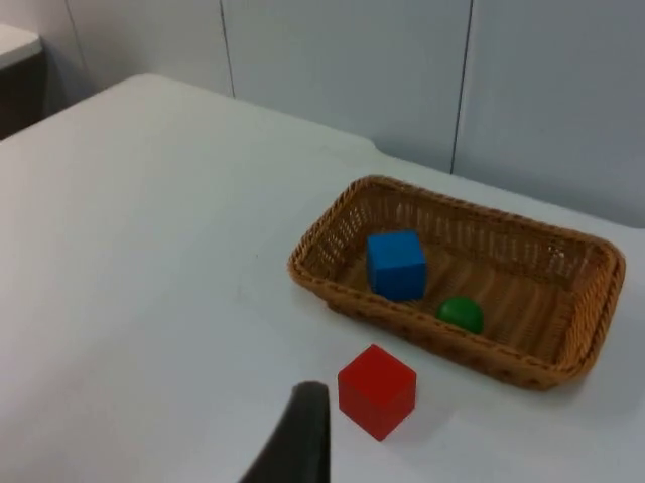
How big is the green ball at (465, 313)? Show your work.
Actual size ≈ 3.9 cm
Endpoints: (442, 304), (482, 320)
Size in the image = √((482 - 442)² + (320 - 304)²) = 43 px
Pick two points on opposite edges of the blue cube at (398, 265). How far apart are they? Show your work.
Actual size ≈ 5.5 cm
Endpoints: (368, 268), (426, 264)
Size in the image = √((426 - 368)² + (268 - 264)²) = 58 px
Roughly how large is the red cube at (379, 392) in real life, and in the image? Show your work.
Actual size ≈ 6.6 cm
Endpoints: (350, 363), (404, 417)
Size in the image = √((404 - 350)² + (417 - 363)²) = 76 px
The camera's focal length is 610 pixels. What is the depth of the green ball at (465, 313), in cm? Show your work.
Depth = focal length × actual size / size in the image = 610 × 3.9 / 43 = 55.3 cm
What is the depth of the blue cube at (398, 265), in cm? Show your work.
Depth = focal length × actual size / size in the image = 610 × 5.5 / 58 = 57.8 cm
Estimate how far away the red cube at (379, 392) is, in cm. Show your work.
Depth = focal length × actual size / size in the image = 610 × 6.6 / 76 = 53.0 cm
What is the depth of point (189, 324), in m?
0.636
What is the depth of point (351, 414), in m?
0.532
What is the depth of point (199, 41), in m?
1.013
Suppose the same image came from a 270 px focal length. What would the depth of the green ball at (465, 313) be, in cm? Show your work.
Depth = focal length × actual size / size in the image = 270 × 3.9 / 43 = 24.5 cm
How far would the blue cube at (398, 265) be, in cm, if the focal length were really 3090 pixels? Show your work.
Depth = focal length × actual size / size in the image = 3090 × 5.5 / 58 = 293.0 cm
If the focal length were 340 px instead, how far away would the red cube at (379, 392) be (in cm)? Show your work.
Depth = focal length × actual size / size in the image = 340 × 6.6 / 76 = 29.5 cm
